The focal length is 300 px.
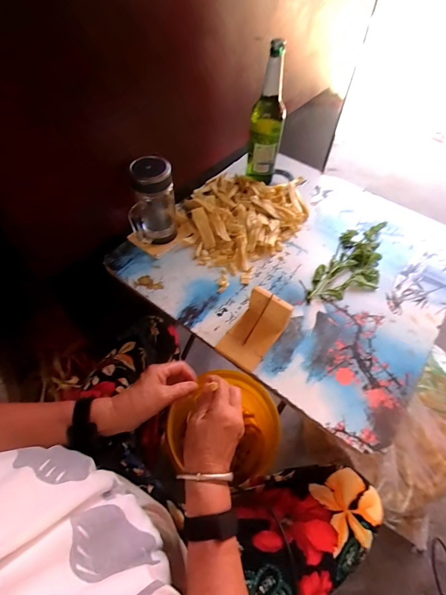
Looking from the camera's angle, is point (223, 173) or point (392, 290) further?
point (223, 173)

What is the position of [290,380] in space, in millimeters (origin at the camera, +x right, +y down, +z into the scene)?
(109, 134, 494)

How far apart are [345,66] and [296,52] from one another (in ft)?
1.636

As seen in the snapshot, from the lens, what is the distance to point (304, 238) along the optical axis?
694mm

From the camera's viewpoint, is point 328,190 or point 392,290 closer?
point 392,290

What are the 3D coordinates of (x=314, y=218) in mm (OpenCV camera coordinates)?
(220, -190, 730)

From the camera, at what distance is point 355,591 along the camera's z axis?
2.434 feet

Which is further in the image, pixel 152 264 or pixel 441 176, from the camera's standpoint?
pixel 441 176

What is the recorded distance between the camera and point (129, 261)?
0.651 metres

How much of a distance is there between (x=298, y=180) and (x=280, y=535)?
30.23 inches

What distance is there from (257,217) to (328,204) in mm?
209

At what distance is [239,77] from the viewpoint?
778 millimetres

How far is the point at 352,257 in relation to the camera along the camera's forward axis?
0.639m

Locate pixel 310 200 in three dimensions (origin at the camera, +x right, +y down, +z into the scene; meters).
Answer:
(0.224, -0.249, 0.779)

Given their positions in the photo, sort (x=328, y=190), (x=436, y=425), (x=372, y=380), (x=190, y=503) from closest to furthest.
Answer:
(x=190, y=503), (x=372, y=380), (x=436, y=425), (x=328, y=190)

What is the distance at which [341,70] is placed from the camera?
1233 mm

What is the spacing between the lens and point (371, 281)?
614mm

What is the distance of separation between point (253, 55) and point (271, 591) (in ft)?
3.451

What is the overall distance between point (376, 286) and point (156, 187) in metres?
0.549

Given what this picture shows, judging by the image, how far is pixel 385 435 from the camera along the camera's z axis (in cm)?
45.0

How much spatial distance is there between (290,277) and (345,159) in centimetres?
163.8

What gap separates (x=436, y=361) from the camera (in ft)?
2.293

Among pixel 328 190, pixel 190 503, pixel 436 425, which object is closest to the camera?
pixel 190 503
